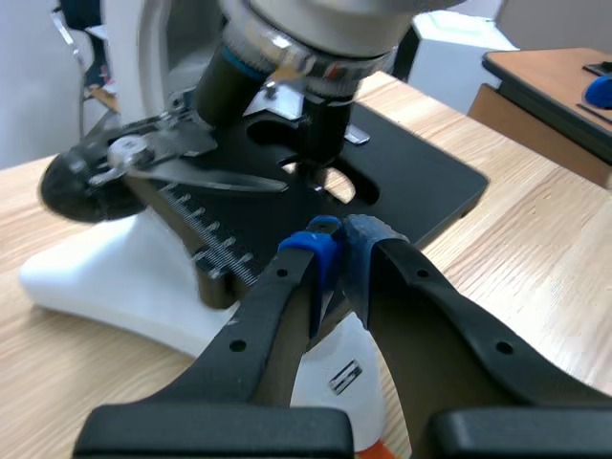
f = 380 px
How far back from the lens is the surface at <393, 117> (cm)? 61.8 centimetres
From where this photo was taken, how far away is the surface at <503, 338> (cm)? 7.0 centimetres
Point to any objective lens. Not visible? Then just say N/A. <320, 133>
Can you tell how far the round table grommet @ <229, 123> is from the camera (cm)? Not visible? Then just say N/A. N/A
